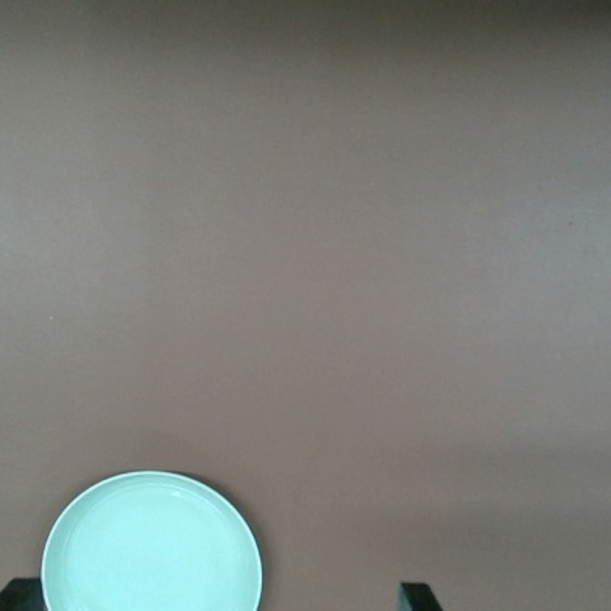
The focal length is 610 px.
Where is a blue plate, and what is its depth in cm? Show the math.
Location: (153, 561)
Opposite edges: (42, 576), (261, 576)
Size in pixels = 261 − 42 = 219 px
Physical size ≈ 19.7 cm
Depth = focal length × physical size / size in pixels = 610 × 19.7 / 219 = 54.9 cm
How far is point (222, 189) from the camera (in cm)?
52.9
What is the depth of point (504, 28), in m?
0.513
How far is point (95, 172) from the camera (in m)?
0.528
